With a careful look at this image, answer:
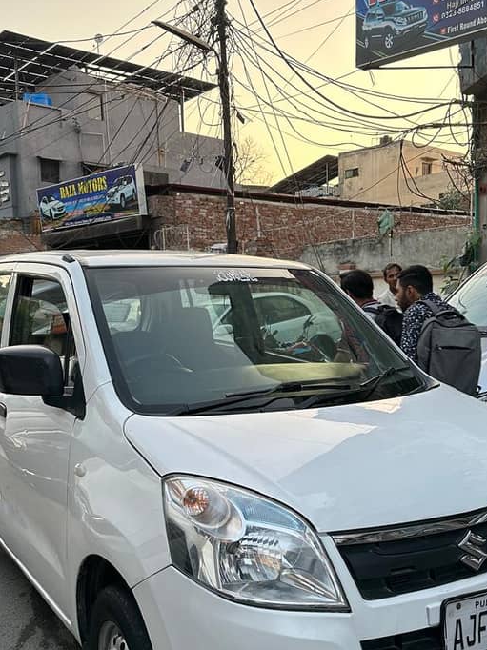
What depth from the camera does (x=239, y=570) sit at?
1.98 metres

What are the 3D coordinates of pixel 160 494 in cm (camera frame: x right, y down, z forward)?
(-25, 51, 217)

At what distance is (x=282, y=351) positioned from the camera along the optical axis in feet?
10.7

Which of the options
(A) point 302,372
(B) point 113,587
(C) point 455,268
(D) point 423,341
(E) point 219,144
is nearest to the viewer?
(B) point 113,587

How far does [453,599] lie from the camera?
1.98 m

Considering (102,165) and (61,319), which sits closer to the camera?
(61,319)

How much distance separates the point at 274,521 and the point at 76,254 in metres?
1.85

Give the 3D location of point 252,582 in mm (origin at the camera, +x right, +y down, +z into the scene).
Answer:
(23, 708, 1960)

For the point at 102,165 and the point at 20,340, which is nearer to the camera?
the point at 20,340

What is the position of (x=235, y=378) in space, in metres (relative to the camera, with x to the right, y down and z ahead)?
(-0.03, 0.21, 2.88)

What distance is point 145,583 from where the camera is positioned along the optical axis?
2142 mm

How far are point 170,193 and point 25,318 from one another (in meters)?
17.7

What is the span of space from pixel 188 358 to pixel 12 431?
3.43 ft

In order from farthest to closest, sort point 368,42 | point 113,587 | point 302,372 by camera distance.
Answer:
1. point 368,42
2. point 302,372
3. point 113,587

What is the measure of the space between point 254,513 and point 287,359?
1.20m

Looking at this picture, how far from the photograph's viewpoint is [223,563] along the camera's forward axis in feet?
6.52

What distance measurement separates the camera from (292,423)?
2.50 metres

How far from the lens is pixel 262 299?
3478 mm

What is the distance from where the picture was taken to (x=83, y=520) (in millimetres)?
2574

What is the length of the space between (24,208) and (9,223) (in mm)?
1101

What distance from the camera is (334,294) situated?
11.9 ft

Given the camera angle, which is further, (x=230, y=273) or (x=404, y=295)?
(x=404, y=295)

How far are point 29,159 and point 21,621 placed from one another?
27770 millimetres
